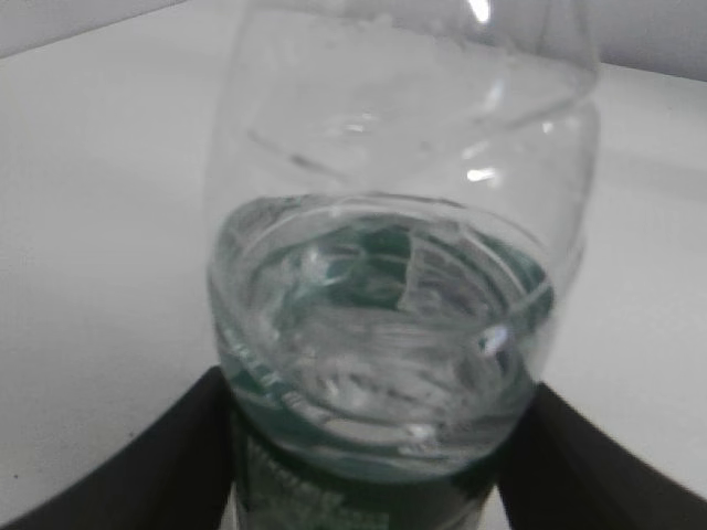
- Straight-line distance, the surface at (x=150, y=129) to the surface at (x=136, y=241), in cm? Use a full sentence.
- Measured in 3D, the distance from the surface at (x=150, y=129) to the surface at (x=136, y=241) is 10.8 centimetres.
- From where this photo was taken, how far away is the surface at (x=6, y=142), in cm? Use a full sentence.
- From where the picture was taken, the surface at (x=6, y=142) is about 28.6 centimetres away.
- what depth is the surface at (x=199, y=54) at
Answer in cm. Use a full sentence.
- From the lens, the surface at (x=199, y=54) is about 42.1 centimetres away.
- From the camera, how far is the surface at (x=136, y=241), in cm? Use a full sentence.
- Along the camera's viewing axis, the surface at (x=136, y=241) is 22.8 centimetres out.
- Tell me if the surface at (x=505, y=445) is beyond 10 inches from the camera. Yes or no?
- no
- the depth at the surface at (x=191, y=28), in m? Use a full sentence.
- The camera is separated from the surface at (x=191, y=28) by 0.472 metres.
